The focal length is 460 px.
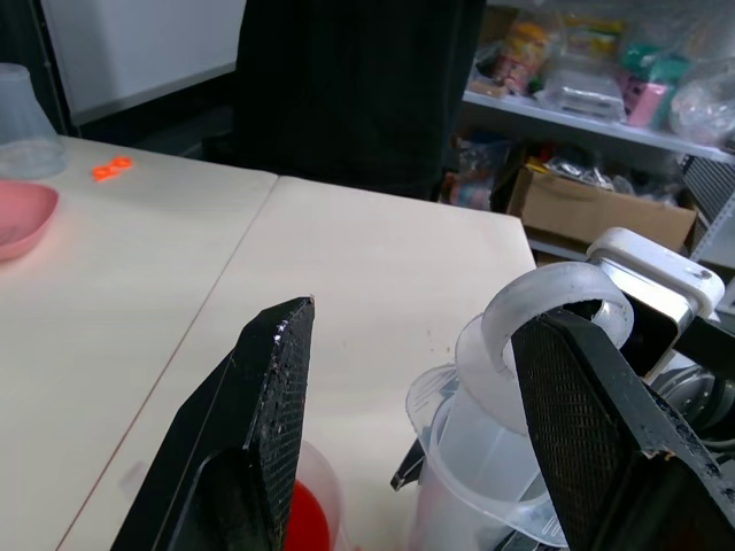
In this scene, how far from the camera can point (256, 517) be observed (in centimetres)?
6.5

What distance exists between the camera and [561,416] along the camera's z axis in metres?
0.078

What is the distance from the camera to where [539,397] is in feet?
0.290

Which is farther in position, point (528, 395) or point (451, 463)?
point (451, 463)

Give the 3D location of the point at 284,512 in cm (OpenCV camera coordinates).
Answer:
(-1.3, 3.8, 7.2)

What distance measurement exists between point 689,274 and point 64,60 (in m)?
1.175

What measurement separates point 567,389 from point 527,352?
20 mm

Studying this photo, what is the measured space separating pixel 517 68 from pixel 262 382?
162.3 centimetres

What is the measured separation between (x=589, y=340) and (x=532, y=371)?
0.059ft

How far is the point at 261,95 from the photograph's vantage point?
0.797m

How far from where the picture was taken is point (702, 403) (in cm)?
25.4

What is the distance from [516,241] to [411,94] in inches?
12.13

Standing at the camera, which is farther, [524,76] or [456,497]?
[524,76]

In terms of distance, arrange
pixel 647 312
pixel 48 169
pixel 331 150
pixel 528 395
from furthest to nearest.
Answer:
pixel 331 150, pixel 48 169, pixel 647 312, pixel 528 395

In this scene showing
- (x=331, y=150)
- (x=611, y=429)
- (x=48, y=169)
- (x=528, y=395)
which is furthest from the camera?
(x=331, y=150)

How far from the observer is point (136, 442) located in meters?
0.350

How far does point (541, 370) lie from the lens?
88mm

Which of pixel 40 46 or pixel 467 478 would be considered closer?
pixel 467 478

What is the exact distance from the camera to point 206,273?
1.709 ft

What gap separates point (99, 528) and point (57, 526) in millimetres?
25

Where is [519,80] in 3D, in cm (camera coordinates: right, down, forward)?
(49.0, -63.2, 146.7)

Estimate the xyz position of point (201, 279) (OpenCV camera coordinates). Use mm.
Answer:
(-188, 5, 511)

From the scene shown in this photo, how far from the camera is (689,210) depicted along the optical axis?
1404 millimetres
